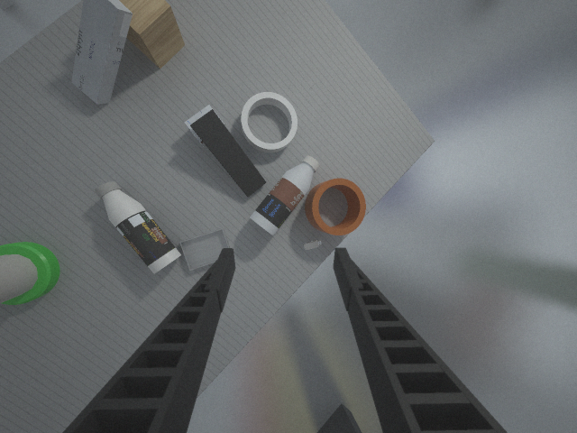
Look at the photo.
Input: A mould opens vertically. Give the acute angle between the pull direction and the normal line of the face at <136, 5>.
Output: 0°.
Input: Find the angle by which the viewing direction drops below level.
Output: 79°.
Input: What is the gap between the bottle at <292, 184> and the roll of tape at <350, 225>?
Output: 8mm.
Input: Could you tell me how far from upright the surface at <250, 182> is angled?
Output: 74°.
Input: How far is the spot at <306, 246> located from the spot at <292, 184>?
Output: 124mm.
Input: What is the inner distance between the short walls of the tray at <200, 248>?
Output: 69mm.
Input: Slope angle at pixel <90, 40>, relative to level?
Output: 38°.
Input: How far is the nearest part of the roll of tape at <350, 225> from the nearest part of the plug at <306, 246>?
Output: 17mm.
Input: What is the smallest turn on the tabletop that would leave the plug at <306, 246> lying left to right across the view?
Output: 14°.
